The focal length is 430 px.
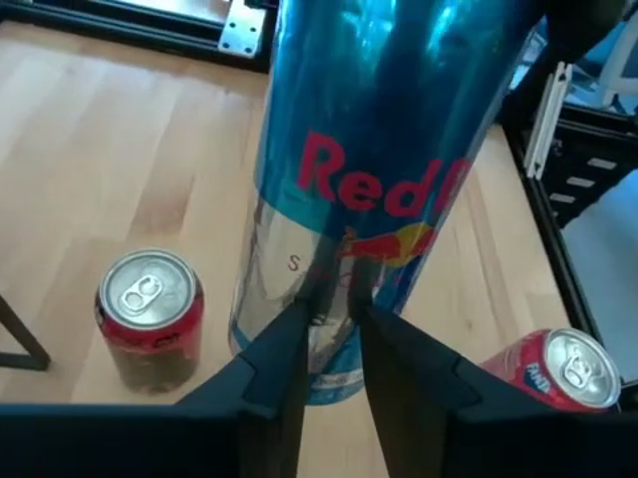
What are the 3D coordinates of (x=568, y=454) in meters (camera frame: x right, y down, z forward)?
(0.021, 0.018, 0.037)

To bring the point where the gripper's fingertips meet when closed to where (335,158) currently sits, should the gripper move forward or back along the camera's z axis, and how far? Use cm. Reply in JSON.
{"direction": "back", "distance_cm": 2.6}

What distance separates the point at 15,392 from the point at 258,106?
0.411 metres

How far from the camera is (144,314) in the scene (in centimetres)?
23.9

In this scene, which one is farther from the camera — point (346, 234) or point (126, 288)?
point (126, 288)

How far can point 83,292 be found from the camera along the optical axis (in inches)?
14.19

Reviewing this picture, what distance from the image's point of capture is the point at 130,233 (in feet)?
1.331

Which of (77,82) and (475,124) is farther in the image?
(77,82)

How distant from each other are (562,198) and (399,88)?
2.696ft

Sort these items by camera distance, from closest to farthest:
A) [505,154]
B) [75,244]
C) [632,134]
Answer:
[75,244] → [505,154] → [632,134]

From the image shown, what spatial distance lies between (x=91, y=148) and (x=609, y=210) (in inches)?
86.56

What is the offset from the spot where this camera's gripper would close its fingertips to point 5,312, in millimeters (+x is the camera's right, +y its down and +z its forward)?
(-192, 24, 135)

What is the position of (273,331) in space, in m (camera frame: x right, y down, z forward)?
(-0.009, 0.018, 0.085)

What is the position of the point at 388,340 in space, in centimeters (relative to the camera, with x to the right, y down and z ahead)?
(1.3, 1.9, 8.3)

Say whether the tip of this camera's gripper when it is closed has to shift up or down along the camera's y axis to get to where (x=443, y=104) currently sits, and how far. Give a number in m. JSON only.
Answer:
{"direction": "up", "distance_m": 0.044}

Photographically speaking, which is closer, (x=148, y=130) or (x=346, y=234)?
(x=346, y=234)

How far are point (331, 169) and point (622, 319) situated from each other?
1935mm

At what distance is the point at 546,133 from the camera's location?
2.010ft

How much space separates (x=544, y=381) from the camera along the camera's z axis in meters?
0.288

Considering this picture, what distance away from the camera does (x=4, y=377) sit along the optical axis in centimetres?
30.9

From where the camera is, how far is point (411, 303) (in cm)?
44.3

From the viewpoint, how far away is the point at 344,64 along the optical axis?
0.075 m

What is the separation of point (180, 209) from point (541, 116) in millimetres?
501

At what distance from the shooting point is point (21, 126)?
44.6 centimetres

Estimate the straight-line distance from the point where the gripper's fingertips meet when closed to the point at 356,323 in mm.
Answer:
6

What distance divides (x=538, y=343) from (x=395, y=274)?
24.8 cm

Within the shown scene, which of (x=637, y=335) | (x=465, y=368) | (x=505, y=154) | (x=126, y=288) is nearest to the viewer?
(x=465, y=368)
